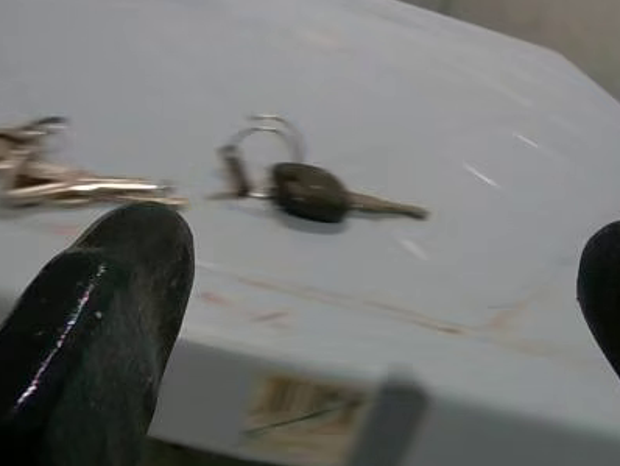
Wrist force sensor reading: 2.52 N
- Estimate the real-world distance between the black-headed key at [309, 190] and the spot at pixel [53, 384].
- 19.1 centimeters
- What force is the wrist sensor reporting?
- 2.52 N
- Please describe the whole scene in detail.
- A key with a dark head lies on a pale, scuffed surface, with a metal ring attached to it. To its left is a cluster of shiny metal items that runs out of view, and a faded label with dark bars is on the front side below. Two dark gripper fingers reach in from the lower left and the right edge, and the image is a little blurry.
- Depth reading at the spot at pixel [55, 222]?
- 20.4 centimeters
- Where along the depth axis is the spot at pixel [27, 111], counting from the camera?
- 25.9 centimeters
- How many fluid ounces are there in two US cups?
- Two US cups hold 16 US fluid ounces.
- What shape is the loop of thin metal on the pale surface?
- Round, like a ring
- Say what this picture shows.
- It shows a gripper's dark fingers near a key and some shiny metal items on a pale, scuffed surface.
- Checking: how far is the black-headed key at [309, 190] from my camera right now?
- 24.9 centimeters
